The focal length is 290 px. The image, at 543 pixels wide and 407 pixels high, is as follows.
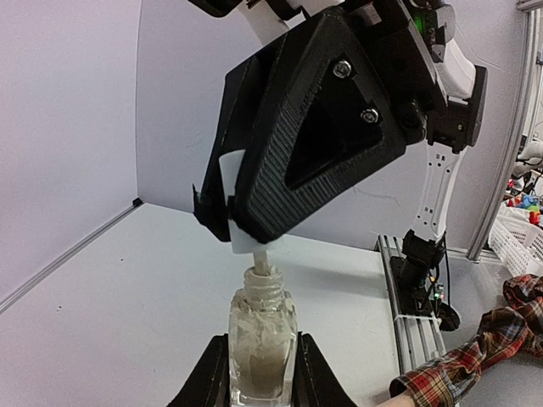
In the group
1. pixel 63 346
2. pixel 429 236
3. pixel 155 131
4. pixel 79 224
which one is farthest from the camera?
pixel 155 131

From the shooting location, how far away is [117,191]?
2.540 feet

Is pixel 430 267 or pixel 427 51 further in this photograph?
pixel 430 267

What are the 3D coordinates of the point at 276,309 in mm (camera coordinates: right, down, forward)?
(4, 34, 83)

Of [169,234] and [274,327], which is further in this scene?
[169,234]

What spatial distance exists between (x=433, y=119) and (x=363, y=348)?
0.395 metres

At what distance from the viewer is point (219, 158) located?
8.5 cm

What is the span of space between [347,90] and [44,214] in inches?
26.27

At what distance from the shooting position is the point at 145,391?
12.56 inches

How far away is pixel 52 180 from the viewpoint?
52.2cm

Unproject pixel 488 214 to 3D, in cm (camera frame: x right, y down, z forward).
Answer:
(62.0, 4.7, 63.4)

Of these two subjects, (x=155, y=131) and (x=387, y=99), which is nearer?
(x=387, y=99)

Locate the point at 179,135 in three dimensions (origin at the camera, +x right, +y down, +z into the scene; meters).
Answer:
(-0.238, -0.176, 0.776)

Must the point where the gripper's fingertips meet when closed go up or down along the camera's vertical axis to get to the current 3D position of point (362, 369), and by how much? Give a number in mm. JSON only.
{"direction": "down", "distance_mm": 223}

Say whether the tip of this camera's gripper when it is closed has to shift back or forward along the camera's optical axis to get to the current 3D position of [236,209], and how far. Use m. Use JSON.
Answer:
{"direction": "back", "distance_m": 0.020}

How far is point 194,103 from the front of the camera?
73.1 centimetres

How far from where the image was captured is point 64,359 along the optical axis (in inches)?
12.91

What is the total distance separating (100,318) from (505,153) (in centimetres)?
99.3

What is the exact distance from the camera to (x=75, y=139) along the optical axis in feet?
1.878

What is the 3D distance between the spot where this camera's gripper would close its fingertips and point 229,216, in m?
0.050

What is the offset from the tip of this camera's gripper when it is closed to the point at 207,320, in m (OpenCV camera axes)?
(-0.099, 0.162, 0.373)

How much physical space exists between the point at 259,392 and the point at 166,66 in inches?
31.74

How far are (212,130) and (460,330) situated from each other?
29.81 inches

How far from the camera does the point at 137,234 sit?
27.11 inches

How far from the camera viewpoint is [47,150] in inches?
19.33

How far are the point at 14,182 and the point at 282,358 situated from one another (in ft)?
1.993

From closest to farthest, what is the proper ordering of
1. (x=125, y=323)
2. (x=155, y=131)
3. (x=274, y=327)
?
(x=274, y=327)
(x=125, y=323)
(x=155, y=131)
